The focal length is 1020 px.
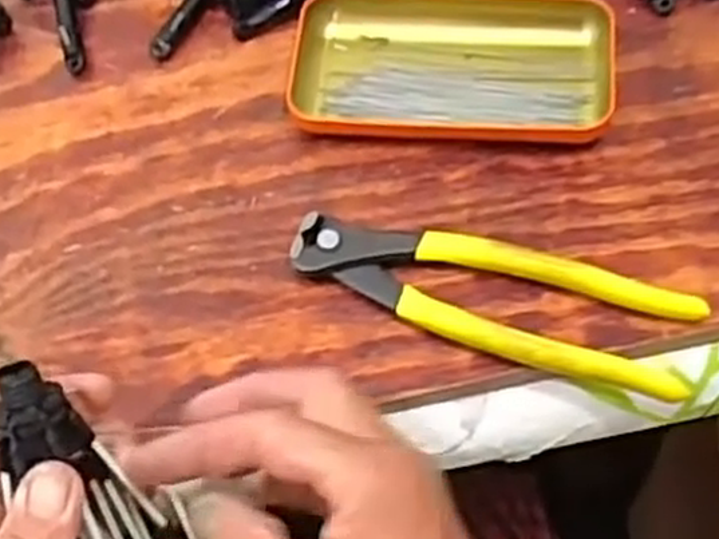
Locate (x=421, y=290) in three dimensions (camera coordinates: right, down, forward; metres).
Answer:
(0.025, 0.009, 0.413)

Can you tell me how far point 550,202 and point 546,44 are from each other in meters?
0.087

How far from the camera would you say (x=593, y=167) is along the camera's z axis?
0.450 metres

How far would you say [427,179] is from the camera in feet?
1.484

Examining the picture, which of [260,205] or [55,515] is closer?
[55,515]

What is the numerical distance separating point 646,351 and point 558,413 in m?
0.044

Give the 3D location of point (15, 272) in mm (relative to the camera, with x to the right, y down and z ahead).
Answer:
(-150, 1, 448)

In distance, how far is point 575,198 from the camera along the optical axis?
1.457 ft

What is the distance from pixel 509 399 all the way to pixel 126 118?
0.735ft

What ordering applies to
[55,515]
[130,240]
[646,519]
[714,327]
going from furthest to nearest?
[646,519] → [130,240] → [714,327] → [55,515]

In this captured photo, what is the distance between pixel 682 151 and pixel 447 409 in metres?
0.158

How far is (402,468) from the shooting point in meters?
0.316

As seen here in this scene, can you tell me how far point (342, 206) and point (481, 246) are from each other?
0.067 metres

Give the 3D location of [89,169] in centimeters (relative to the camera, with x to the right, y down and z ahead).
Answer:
(-12.5, -4.6, 47.3)

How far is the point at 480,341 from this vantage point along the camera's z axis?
401mm

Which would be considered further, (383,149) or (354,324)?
(383,149)

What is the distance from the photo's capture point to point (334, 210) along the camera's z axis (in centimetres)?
44.9

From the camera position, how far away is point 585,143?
17.91 inches

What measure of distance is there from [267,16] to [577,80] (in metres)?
0.153

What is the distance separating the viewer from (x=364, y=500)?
1.002 feet

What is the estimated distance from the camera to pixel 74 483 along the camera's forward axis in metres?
0.327

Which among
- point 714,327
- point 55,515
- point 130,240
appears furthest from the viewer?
point 130,240

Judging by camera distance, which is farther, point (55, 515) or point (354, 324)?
point (354, 324)
